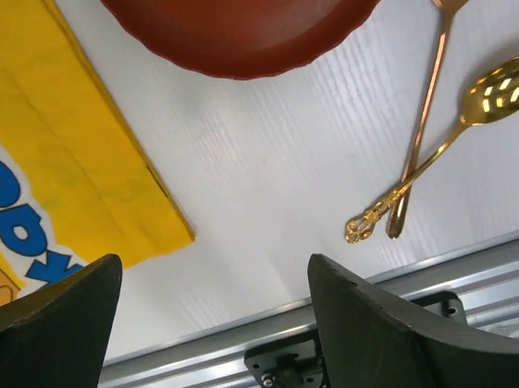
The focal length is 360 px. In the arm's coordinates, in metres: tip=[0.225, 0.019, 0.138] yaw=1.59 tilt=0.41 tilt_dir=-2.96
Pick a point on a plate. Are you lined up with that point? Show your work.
Plate: at (229, 30)
Going straight down, the gripper lands at: (228, 162)
Offset right in the picture ~ 0.000 m
Offset up in the picture ~ 0.083 m
Picture right, in the arm's axes = (cos(yaw), sin(yaw)) = (cos(1.59), sin(1.59)) = (-0.019, 1.000)
Picture up, in the arm's axes = (-sin(yaw), cos(yaw)) = (-1.000, -0.019)
Move = offset right * picture right + offset up * picture up = 0.000 * (-0.019, 1.000) + 0.083 * (-1.000, -0.019) = (-0.083, -0.002) m
New position = tip + move = (0.225, 0.019) + (-0.083, -0.002) = (0.142, 0.017) m
Length of the move = sqrt((-0.083)**2 + (-0.002)**2) = 0.083 m
Lined up (within 0.02 m)? 0.083 >= 0.02, so no
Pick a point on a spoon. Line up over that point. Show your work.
Spoon: at (491, 100)
Going straight down, the gripper lands at: (228, 162)
Offset right in the picture ~ 0.159 m
Offset up in the picture ~ 0.048 m
Picture right, in the arm's axes = (cos(yaw), sin(yaw)) = (cos(1.59), sin(1.59)) = (-0.019, 1.000)
Picture up, in the arm's axes = (-sin(yaw), cos(yaw)) = (-1.000, -0.019)
Move = offset right * picture right + offset up * picture up = 0.159 * (-0.019, 1.000) + 0.048 * (-1.000, -0.019) = (-0.051, 0.158) m
New position = tip + move = (0.225, 0.019) + (-0.051, 0.158) = (0.174, 0.177) m
Length of the move = sqrt((-0.051)**2 + 0.158**2) = 0.166 m
Lined up before moving (within 0.02 m)? 0.166 >= 0.02, so no
